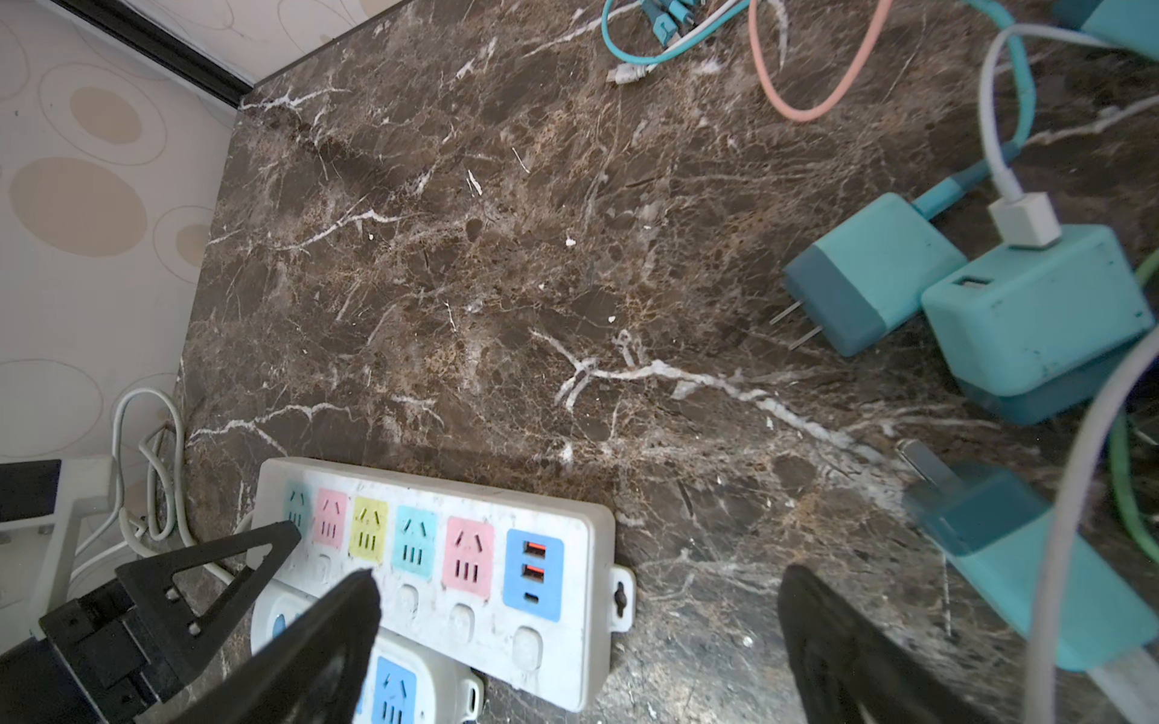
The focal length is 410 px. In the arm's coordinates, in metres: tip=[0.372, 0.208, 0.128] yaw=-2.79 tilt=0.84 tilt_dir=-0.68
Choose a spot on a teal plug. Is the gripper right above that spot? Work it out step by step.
Teal plug: at (1036, 318)
Going straight down, the gripper lands at: (694, 520)
Gap right in the picture ≈ 0.113 m
Gap up in the picture ≈ 0.064 m
Picture right, in the arm's axes = (cos(yaw), sin(yaw)) = (cos(-2.79), sin(-2.79)) = (-0.939, -0.344)
Picture up, in the arm's axes = (-sin(yaw), cos(yaw)) = (0.344, -0.939)
Move = gap right · picture right + gap up · picture up = 0.113 · (-0.939, -0.344) + 0.064 · (0.344, -0.939) = (-0.084, -0.099) m
Goal = tip + move = (0.372, 0.208) + (-0.084, -0.099) = (0.288, 0.109) m
Length of the move = √((-0.084)² + (-0.099)²) = 0.130 m
Lined up (within 0.02 m)? 0.130 ≥ 0.02, so no
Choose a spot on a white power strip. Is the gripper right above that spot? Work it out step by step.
White power strip: at (501, 581)
Going straight down, the gripper lands at: (694, 520)
Gap right in the picture ≈ -0.089 m
Gap up in the picture ≈ -0.029 m
Picture right, in the arm's axes = (cos(yaw), sin(yaw)) = (cos(-2.79), sin(-2.79)) = (-0.939, -0.344)
Picture up, in the arm's axes = (-sin(yaw), cos(yaw)) = (0.344, -0.939)
Move = gap right · picture right + gap up · picture up = -0.089 · (-0.939, -0.344) + (-0.029) · (0.344, -0.939) = (0.074, 0.058) m
Goal = tip + move = (0.372, 0.208) + (0.074, 0.058) = (0.446, 0.266) m
Length of the move = √(0.074² + 0.058²) = 0.094 m
Lined up (within 0.02 m)? 0.094 ≥ 0.02, so no
